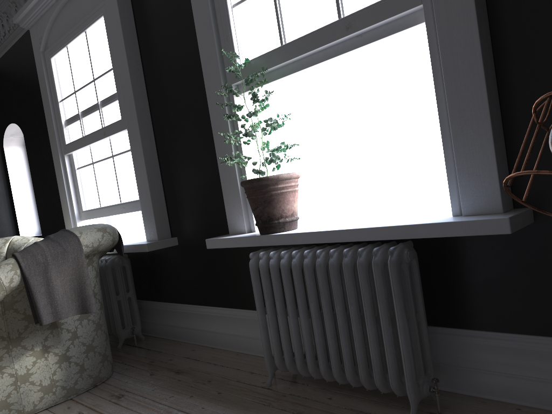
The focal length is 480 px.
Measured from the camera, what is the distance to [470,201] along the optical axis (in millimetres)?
2146

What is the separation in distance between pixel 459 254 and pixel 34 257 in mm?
2434

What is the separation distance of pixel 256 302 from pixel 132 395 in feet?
3.47

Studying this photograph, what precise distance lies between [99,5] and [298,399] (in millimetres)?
3616

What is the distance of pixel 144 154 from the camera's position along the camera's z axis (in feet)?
13.0

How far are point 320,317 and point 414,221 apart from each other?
734 millimetres

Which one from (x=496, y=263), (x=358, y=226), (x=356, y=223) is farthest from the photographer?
(x=356, y=223)

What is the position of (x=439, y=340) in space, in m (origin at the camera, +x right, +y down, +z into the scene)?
(0.85, 0.64, 2.48)

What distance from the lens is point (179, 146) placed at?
3832 mm

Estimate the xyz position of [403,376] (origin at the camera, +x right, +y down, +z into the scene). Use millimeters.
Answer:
(625, 784, 2342)

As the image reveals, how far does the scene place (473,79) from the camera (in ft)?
6.76

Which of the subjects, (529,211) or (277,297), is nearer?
(529,211)

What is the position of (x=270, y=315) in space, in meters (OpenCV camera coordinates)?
(-0.03, 0.58, 2.82)

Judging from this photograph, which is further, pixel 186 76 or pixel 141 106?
pixel 141 106

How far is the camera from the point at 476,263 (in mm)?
2311

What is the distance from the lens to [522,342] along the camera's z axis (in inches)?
86.6

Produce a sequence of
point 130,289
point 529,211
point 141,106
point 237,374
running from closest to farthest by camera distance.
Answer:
point 529,211
point 237,374
point 141,106
point 130,289

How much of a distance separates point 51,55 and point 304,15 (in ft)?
11.2

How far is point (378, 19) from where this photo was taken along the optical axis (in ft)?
7.74

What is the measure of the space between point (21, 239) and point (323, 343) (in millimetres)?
3730

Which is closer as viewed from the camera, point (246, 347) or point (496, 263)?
point (496, 263)

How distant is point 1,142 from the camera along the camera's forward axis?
673 centimetres

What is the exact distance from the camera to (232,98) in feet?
10.4
